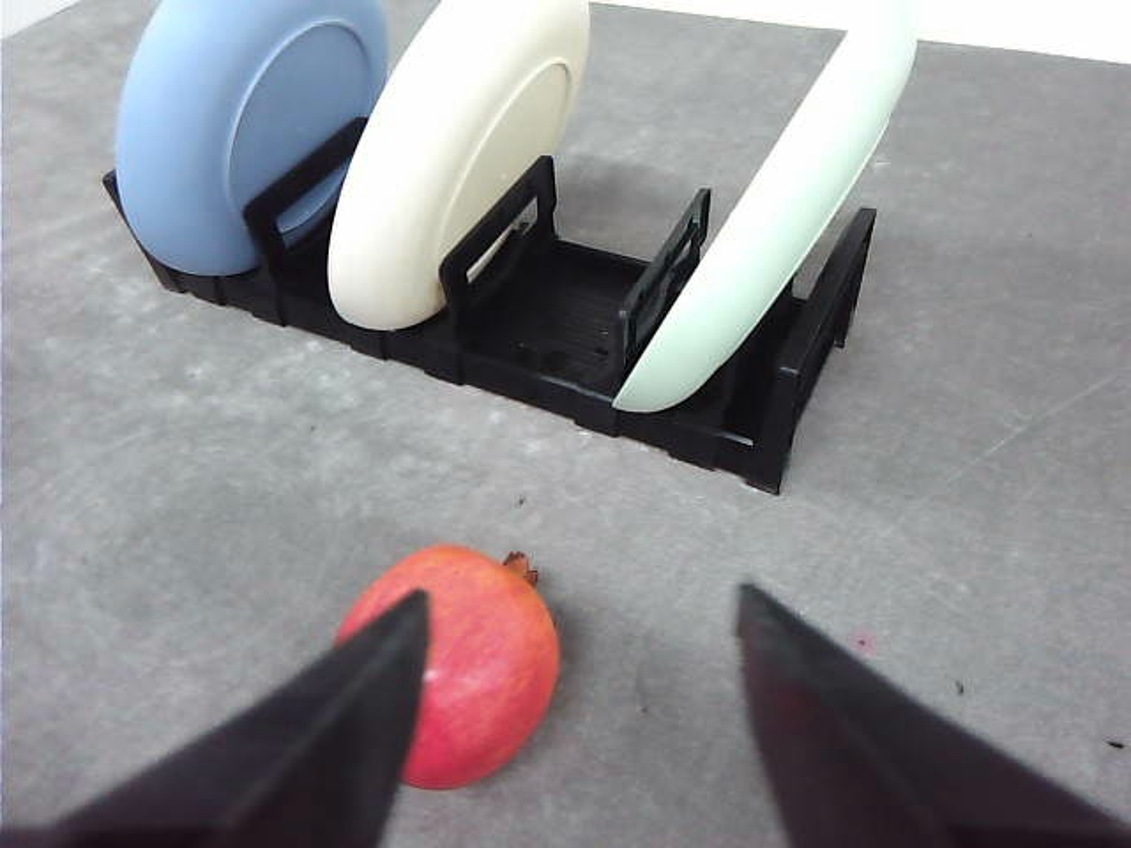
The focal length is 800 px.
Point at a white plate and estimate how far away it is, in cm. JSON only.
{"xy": [826, 145], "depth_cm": 24.4}
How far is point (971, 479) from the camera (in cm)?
36.0
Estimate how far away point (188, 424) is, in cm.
42.0
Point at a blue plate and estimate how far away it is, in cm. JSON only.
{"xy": [237, 87], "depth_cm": 37.1}
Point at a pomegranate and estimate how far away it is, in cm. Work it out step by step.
Location: (492, 663)
Edge pixels: (411, 555), (510, 758)
Size in pixels = √((510 − 411)² + (758 − 555)²) = 226 px
Physical size ≈ 7.6 cm
Distance = focal length × physical size ÷ size in pixels = 800 × 7.6 ÷ 226 = 26.9 cm
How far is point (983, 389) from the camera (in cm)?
39.3
